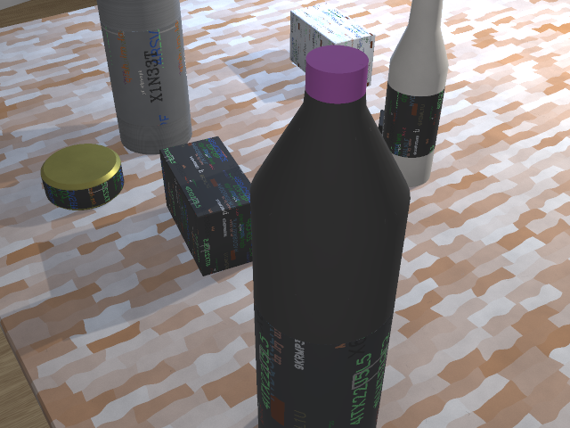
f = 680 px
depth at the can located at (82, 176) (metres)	0.721
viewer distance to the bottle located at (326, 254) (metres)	0.348
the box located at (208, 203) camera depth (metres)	0.624
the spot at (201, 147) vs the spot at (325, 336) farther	spot at (201, 147)
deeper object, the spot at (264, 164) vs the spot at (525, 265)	spot at (525, 265)
